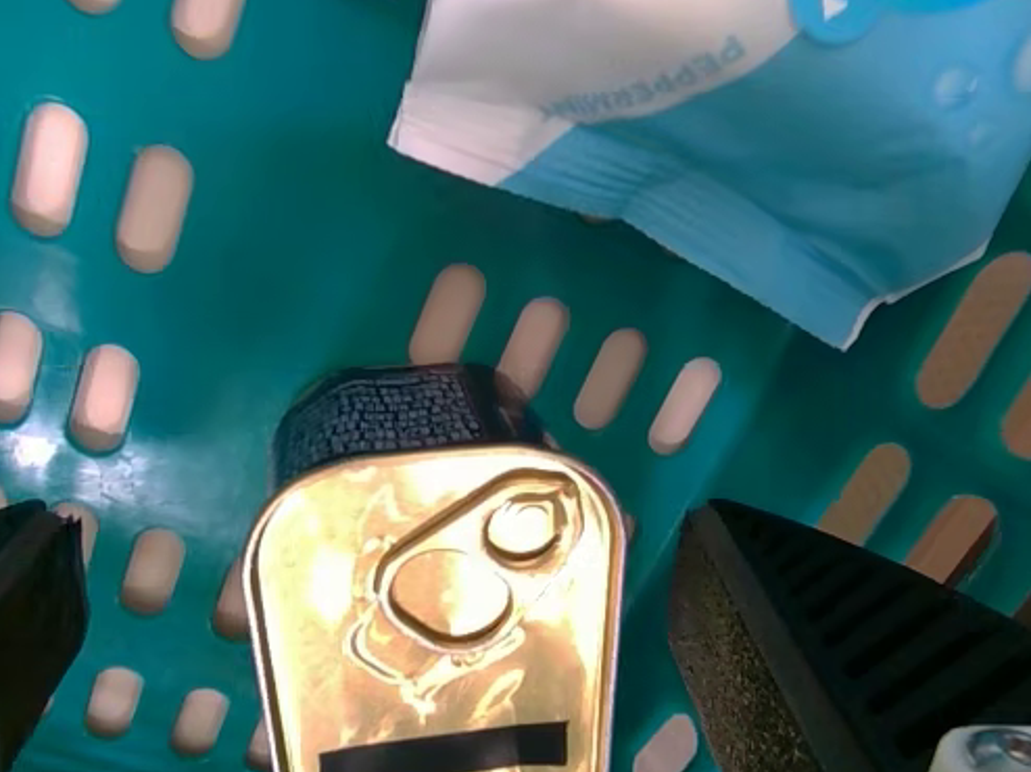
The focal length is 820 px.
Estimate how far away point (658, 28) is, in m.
0.096
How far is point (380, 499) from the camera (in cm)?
11.4
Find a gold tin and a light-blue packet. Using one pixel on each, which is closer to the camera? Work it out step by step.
Gold tin: pixel (435, 685), depth ≈ 13.0 cm
Light-blue packet: pixel (748, 90), depth ≈ 10.1 cm
Comparison: 10.1 < 13.0
Answer: light-blue packet
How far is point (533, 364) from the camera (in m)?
0.161
